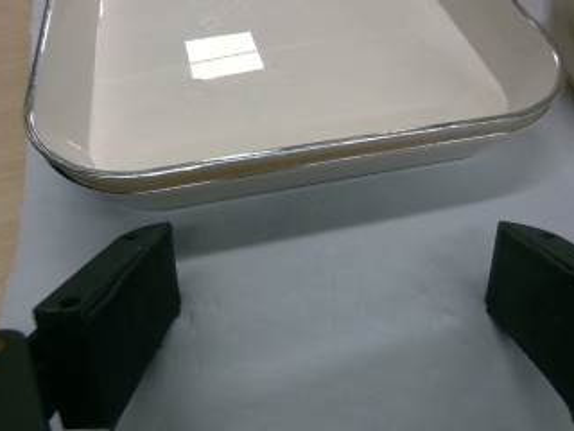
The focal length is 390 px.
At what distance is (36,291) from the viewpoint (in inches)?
4.09

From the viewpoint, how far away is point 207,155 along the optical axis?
123mm

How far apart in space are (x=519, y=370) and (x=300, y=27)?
142 mm

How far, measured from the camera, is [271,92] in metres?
0.138

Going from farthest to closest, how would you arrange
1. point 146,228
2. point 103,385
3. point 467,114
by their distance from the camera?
point 467,114
point 146,228
point 103,385

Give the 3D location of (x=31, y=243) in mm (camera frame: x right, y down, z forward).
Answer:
(-72, 8, 112)

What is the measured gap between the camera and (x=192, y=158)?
12.3 centimetres

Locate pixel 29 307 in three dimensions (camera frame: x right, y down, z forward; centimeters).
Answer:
(-6.6, 2.4, 10.1)

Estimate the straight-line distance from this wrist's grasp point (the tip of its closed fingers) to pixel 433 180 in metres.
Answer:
0.038

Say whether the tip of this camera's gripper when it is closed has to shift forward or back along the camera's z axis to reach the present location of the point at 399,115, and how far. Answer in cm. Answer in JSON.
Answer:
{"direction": "forward", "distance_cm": 2.0}

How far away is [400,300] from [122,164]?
91 millimetres

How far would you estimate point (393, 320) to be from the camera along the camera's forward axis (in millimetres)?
99

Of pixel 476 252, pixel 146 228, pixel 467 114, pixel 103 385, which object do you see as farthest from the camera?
pixel 467 114

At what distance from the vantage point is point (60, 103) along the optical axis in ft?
0.374

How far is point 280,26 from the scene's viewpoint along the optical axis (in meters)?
0.159

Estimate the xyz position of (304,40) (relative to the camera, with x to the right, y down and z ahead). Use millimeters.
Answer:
(7, -69, 154)

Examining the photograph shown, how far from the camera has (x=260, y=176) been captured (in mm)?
97

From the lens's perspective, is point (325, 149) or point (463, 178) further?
point (463, 178)

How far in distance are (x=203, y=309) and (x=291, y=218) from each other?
1.40 inches

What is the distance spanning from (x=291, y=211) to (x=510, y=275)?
2.37 inches

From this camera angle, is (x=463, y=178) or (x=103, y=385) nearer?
(x=103, y=385)

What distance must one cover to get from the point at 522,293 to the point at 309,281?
50 millimetres

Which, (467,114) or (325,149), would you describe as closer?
(325,149)

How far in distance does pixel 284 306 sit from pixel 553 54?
0.372 feet

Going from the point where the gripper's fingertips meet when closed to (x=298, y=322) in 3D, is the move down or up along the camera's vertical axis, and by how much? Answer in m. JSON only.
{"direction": "down", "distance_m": 0.020}

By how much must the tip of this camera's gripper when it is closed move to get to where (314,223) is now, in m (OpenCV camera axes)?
(-0.006, -0.005, 0.001)

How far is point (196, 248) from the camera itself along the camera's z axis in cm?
11.0
